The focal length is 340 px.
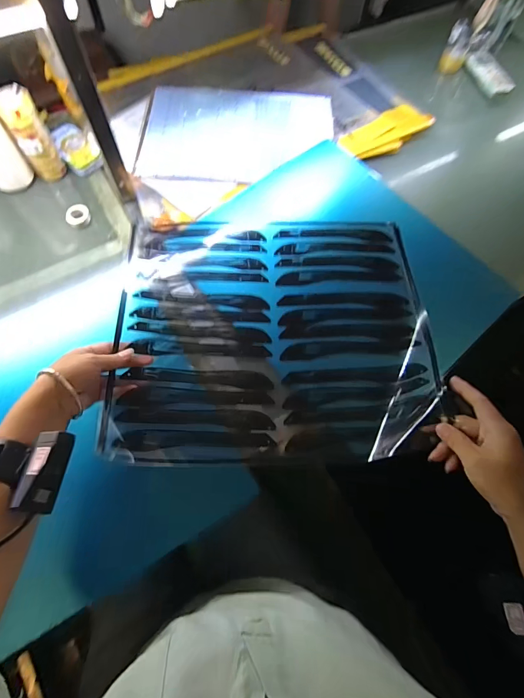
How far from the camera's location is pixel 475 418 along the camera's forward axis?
398 mm

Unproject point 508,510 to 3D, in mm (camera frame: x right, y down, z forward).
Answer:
(247, 162, 345)

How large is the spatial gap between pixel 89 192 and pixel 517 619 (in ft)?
2.71

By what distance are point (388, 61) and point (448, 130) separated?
1.055 feet

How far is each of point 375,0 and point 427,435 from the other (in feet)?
6.96

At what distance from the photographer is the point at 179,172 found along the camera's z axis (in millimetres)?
645

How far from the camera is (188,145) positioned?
0.67 meters

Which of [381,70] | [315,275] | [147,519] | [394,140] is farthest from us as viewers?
[381,70]

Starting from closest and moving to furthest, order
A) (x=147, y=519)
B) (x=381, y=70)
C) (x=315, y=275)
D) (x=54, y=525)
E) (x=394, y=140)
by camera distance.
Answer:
1. (x=54, y=525)
2. (x=147, y=519)
3. (x=315, y=275)
4. (x=394, y=140)
5. (x=381, y=70)

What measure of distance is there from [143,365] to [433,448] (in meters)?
0.39

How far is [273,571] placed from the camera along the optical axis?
0.53m

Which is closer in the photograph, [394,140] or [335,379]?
[335,379]

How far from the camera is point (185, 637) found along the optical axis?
0.25m

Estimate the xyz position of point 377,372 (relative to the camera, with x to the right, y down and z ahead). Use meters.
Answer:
(0.163, 0.034, 0.486)

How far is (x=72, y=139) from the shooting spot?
624 mm

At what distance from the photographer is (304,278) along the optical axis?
0.57 m

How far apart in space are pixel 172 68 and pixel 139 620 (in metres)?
1.03

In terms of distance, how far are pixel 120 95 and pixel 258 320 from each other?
0.58 metres

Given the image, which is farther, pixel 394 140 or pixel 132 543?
pixel 394 140

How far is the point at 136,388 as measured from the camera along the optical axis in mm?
457

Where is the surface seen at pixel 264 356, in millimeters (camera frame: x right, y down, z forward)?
(3, 11, 515)

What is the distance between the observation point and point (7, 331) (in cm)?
53.9

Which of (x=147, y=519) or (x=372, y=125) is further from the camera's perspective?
(x=372, y=125)
